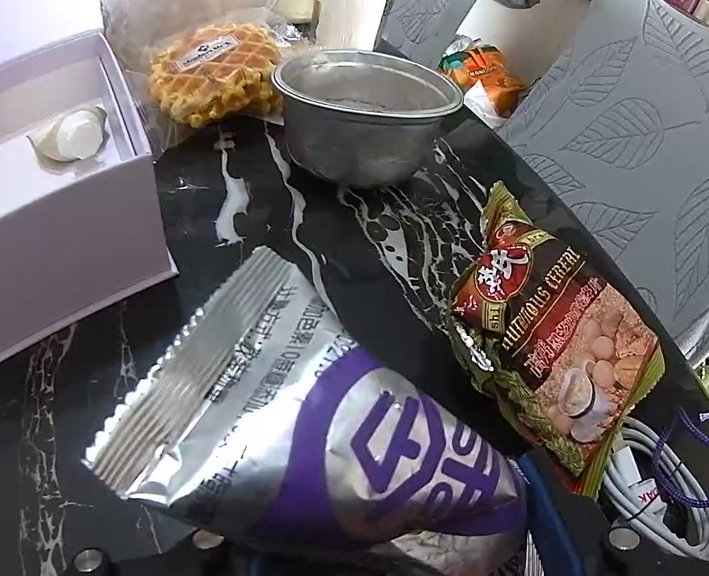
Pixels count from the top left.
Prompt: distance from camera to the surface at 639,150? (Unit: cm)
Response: 39.6 cm.

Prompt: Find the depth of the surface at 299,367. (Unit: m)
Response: 0.076 m.

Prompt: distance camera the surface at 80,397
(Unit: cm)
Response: 12.9 cm.

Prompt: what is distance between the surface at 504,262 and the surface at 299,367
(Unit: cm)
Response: 8.7 cm.

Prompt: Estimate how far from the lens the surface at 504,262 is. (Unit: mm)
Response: 136 mm.

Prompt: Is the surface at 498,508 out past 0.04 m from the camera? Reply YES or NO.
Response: YES.

